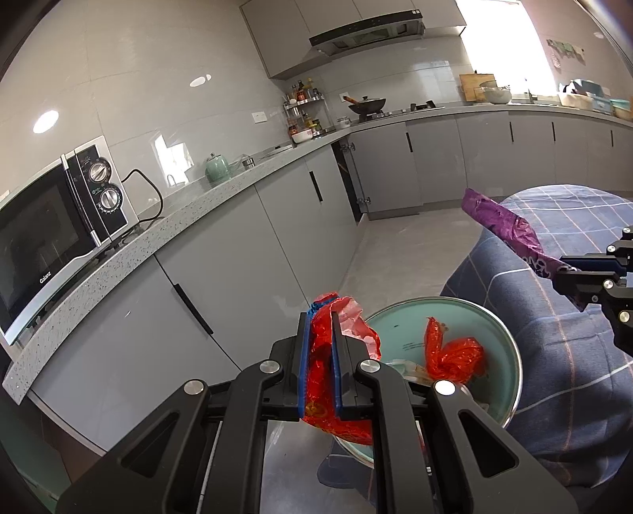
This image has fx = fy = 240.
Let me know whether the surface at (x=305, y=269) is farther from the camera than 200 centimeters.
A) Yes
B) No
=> B)
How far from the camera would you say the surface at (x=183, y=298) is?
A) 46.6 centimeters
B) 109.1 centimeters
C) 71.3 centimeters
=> A)
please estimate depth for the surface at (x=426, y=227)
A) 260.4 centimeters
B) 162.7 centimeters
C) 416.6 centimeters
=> B)
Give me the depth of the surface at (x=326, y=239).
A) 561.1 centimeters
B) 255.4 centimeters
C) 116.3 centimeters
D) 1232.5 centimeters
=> C)
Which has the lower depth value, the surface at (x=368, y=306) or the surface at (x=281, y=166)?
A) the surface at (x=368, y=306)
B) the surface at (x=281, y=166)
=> B)
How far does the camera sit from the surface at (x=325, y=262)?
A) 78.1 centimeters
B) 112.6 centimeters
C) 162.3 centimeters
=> B)
